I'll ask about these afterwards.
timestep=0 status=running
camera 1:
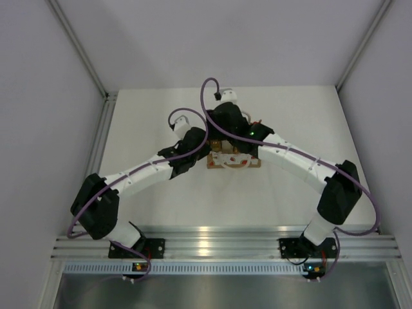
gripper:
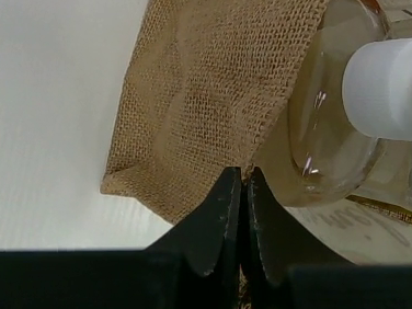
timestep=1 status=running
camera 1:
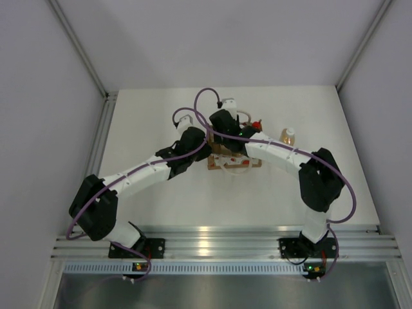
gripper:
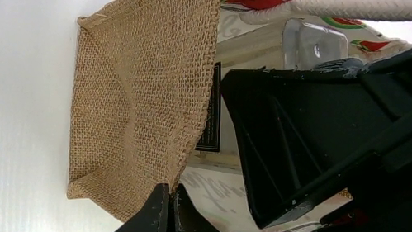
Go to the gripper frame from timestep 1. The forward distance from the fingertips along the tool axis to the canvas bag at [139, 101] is 5.7 cm.
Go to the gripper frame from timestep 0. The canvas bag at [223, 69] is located 4.2 cm from the end effector's fingertips.
